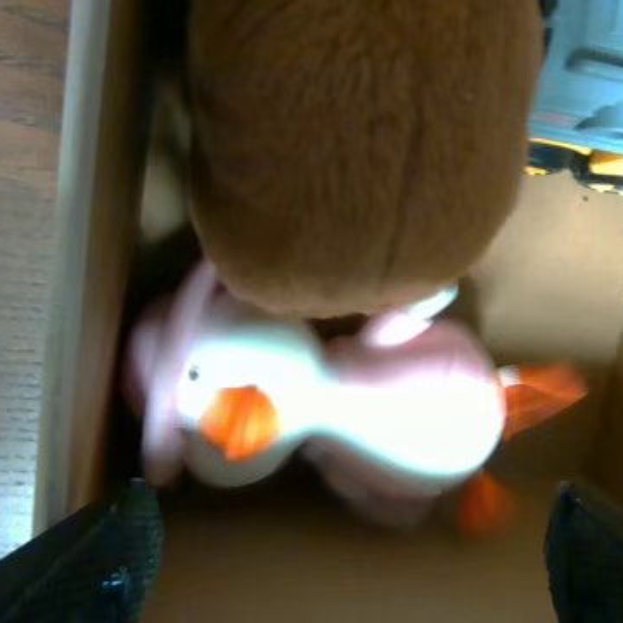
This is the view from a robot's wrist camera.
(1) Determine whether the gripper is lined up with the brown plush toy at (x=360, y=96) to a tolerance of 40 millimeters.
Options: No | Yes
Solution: No
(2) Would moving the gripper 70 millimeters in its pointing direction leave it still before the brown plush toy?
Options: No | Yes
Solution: No
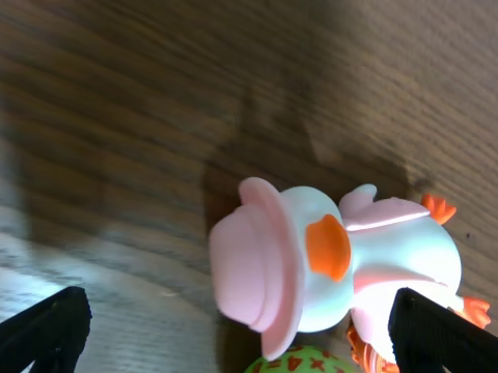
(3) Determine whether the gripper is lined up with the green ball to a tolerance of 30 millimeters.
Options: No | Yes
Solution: No
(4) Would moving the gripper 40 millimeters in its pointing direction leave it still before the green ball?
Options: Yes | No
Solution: No
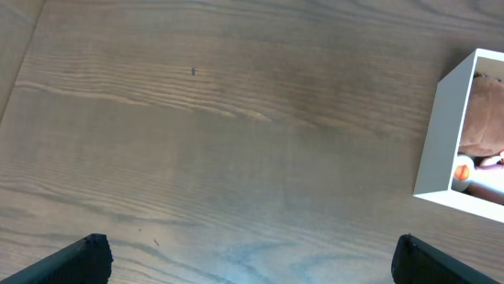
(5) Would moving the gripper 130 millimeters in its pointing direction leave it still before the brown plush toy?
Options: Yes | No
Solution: Yes
